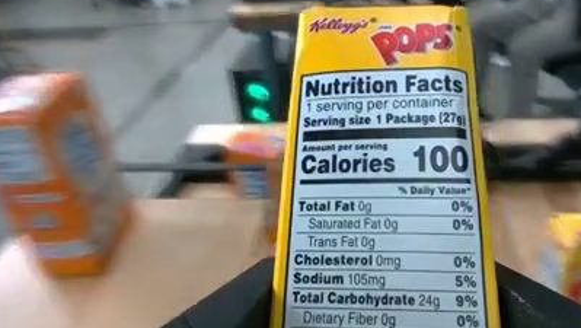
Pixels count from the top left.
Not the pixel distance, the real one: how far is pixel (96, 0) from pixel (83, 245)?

Roughly 6.374m

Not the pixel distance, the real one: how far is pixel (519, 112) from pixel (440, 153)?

Roughly 2.116m

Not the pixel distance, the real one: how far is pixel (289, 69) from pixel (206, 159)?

Roughly 1.314m

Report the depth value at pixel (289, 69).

Roughly 1.976m

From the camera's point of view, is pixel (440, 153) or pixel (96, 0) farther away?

Pixel (96, 0)

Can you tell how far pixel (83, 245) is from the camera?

Roughly 0.314m

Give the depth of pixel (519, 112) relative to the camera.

Roughly 1.965m

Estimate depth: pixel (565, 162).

Roughly 0.608m

